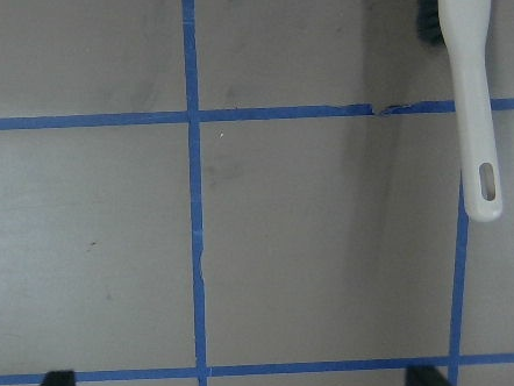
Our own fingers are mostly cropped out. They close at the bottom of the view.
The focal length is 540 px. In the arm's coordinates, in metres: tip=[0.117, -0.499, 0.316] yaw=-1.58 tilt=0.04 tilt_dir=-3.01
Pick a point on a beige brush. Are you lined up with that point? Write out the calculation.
Beige brush: at (469, 33)
Going straight down, the gripper lands at: (210, 204)
Offset right in the picture ≈ 0.191 m
Offset up in the picture ≈ 0.137 m
Picture right, in the arm's axes = (cos(yaw), sin(yaw)) = (cos(-1.58), sin(-1.58)) = (-0.009, -1.000)
Picture up, in the arm's axes = (-sin(yaw), cos(yaw)) = (1.000, -0.009)
Move = offset right × picture right + offset up × picture up = 0.191 × (-0.009, -1.000) + 0.137 × (1.000, -0.009) = (0.135, -0.192) m
Target = tip + move = (0.117, -0.499) + (0.135, -0.192) = (0.252, -0.691) m
Distance to move = √(0.135² + (-0.192)²) = 0.235 m
Lined up (within 0.02 m)? 0.235 ≥ 0.02, so no
